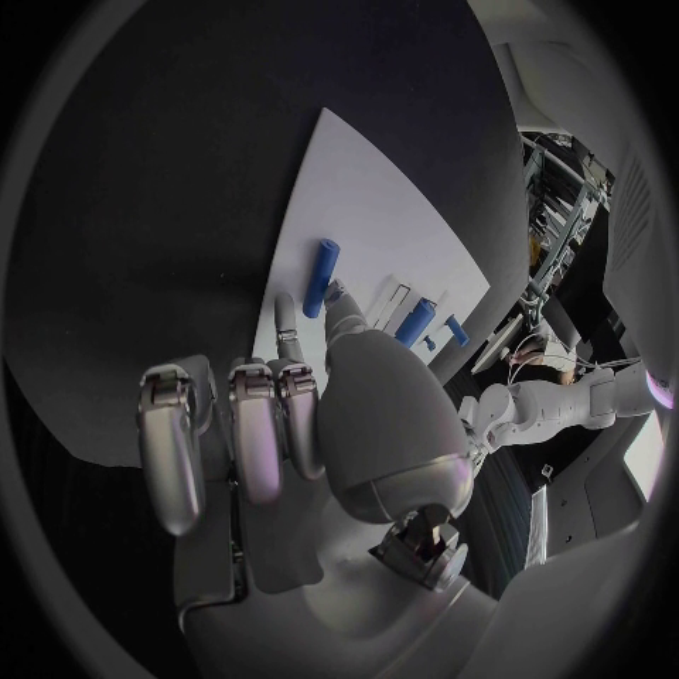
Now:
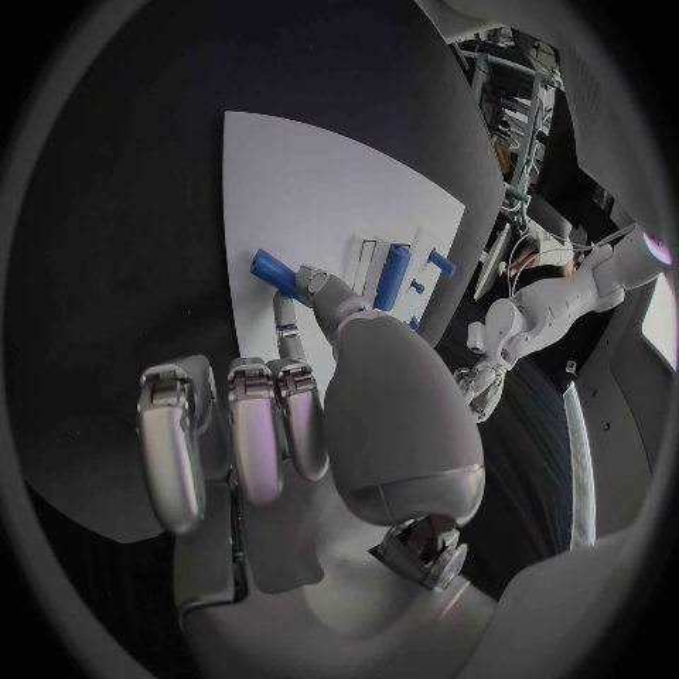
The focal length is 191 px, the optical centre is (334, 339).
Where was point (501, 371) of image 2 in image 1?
[483, 451]
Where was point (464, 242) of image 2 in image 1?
[480, 318]
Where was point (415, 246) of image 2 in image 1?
[439, 307]
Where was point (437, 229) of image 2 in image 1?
[460, 298]
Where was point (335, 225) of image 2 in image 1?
[380, 259]
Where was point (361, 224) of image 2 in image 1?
[400, 267]
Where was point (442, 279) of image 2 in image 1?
[450, 344]
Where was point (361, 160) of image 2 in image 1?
[418, 211]
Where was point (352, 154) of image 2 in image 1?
[413, 203]
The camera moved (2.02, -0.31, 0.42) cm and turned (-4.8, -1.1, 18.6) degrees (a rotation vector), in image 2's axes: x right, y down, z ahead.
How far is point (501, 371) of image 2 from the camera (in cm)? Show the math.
In image 1: (483, 451)
Lens distortion: too large to triangulate
Estimated depth ≈ 30.9 cm
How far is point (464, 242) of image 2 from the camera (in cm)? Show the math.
In image 1: (480, 318)
Lens distortion: too large to triangulate
Estimated depth ≈ 39.5 cm
